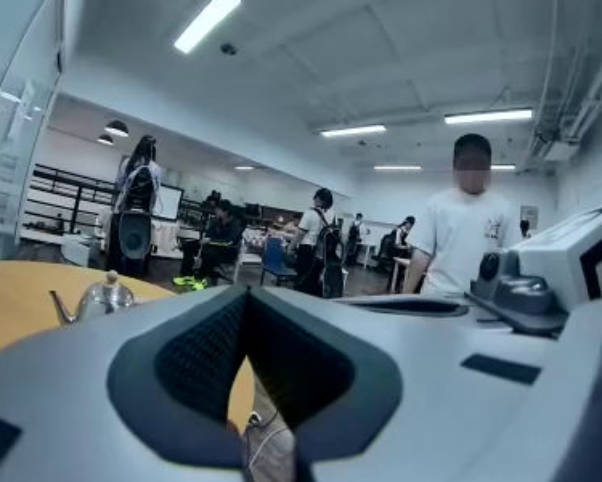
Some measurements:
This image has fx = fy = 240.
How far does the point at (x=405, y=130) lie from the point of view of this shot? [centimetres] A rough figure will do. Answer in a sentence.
The camera is separated from the point at (x=405, y=130) by 515 cm.
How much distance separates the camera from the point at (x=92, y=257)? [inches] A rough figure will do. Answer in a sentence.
The camera sees the point at (x=92, y=257) at a depth of 95 in.
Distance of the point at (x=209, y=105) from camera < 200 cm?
nope
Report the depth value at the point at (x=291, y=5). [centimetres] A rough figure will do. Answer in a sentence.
From where the picture was taken, the point at (x=291, y=5) is about 215 cm away.
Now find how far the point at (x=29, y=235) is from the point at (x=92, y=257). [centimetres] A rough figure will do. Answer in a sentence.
Measured in 3D, the distance from the point at (x=92, y=257) to the point at (x=29, y=235) is 111 cm.
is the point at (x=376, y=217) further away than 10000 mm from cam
nope
